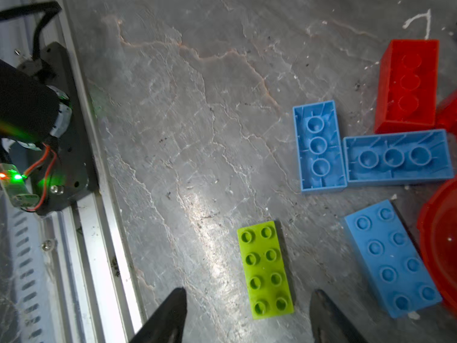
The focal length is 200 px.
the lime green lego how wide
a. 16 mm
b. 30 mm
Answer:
b
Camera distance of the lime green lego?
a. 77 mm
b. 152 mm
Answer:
b
